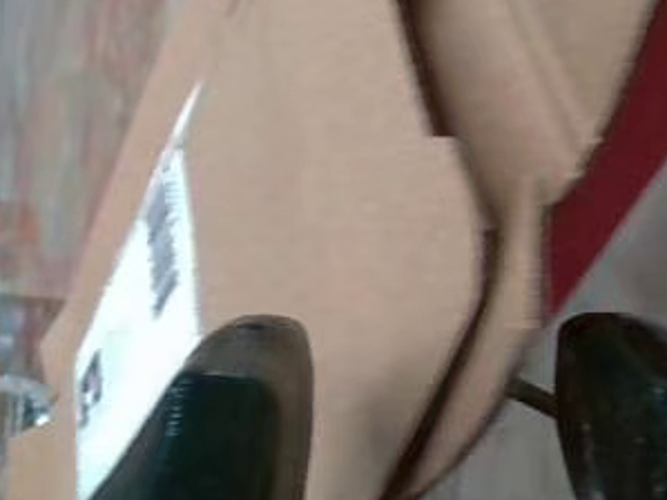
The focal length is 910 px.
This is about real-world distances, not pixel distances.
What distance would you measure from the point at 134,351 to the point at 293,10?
93mm

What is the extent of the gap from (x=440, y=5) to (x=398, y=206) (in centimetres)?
2.9

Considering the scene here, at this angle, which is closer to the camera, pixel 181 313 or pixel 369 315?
pixel 369 315

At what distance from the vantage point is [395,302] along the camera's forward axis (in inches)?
4.08

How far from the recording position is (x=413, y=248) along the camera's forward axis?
4.07 inches

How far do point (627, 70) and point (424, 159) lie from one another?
2.7cm

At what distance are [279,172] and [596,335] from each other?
77mm

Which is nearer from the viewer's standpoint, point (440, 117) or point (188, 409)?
point (188, 409)

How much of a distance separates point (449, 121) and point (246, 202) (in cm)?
6.0

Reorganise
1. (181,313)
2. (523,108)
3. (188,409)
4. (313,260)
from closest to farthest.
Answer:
1. (188,409)
2. (523,108)
3. (313,260)
4. (181,313)

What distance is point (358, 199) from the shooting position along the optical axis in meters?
0.12

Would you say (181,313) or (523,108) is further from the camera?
(181,313)

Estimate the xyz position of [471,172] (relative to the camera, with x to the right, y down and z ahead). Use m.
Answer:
(0.016, -0.009, 0.102)

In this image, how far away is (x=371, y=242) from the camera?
0.11 metres

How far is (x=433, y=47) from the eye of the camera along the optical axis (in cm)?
11.8

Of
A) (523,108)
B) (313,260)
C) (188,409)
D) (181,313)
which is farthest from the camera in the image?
(181,313)

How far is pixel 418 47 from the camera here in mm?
122

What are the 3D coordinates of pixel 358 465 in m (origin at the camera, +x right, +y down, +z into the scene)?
(0.003, 0.024, 0.102)

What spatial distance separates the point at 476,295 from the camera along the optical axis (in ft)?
0.30

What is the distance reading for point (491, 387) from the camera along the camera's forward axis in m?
0.09

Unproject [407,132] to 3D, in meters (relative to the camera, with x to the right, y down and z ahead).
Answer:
(0.009, -0.014, 0.111)

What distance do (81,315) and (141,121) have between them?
0.08 meters

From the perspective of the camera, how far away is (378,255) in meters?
0.11
